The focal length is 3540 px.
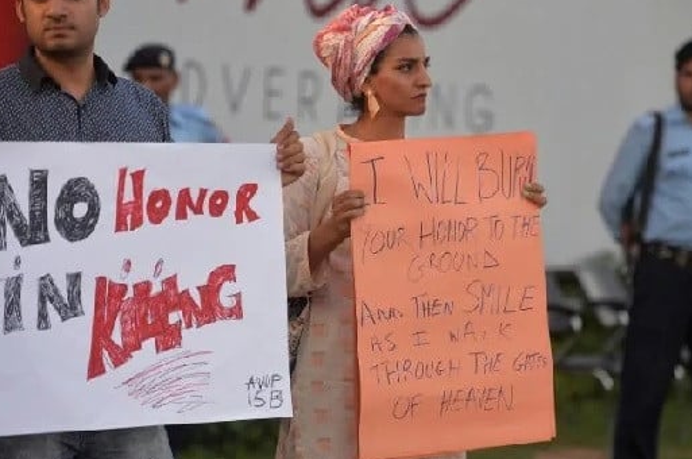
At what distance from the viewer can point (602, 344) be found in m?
20.1

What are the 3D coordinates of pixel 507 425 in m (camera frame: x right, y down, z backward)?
(0.38, 0.47, -8.41)

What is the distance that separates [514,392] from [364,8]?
98cm

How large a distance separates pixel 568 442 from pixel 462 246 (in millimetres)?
8676

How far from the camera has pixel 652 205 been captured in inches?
523

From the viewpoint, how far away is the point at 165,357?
7572 mm

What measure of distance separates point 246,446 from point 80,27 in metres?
8.59

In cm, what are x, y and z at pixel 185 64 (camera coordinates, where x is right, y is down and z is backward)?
(-74, -76, -1632)

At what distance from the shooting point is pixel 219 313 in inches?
302

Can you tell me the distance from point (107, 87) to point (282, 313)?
0.64 metres

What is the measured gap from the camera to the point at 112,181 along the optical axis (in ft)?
24.6

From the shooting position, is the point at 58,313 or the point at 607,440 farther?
the point at 607,440

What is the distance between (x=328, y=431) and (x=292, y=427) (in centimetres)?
17

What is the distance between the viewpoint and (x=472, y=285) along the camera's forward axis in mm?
8300

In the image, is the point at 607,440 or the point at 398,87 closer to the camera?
the point at 398,87

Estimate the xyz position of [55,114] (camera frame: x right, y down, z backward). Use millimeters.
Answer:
(-608, -242, -7419)

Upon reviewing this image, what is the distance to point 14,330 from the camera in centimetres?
726

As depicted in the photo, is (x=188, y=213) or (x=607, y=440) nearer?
(x=188, y=213)

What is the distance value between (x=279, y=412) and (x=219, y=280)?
12.4 inches

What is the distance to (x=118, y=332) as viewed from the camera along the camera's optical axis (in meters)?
7.49

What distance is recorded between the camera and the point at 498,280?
8362mm

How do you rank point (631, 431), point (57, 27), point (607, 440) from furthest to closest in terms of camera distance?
point (607, 440), point (631, 431), point (57, 27)

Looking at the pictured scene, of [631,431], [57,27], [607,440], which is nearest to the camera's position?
[57,27]
